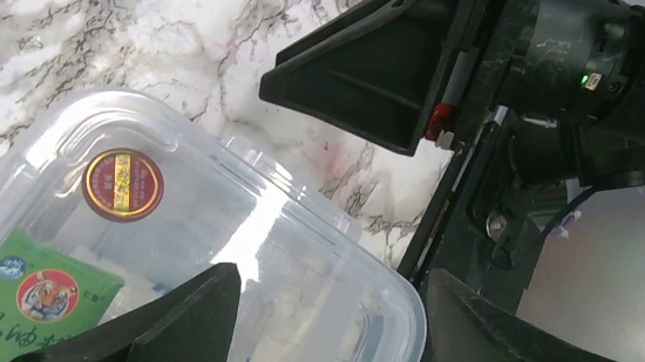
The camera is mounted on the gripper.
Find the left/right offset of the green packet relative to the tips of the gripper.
left: 0.082 meters
